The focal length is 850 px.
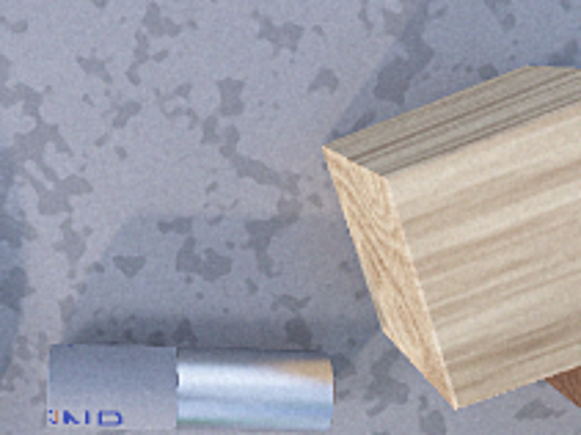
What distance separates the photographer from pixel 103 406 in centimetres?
19.8

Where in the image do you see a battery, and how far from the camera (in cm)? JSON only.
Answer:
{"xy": [188, 389], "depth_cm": 20.2}

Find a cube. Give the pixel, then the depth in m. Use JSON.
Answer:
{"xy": [519, 227], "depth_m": 0.175}

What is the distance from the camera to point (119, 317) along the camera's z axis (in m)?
0.216

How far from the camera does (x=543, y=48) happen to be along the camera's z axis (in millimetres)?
224

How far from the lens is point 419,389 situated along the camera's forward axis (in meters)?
0.236

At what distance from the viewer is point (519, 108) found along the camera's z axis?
18.3cm

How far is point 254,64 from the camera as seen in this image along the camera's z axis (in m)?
0.211
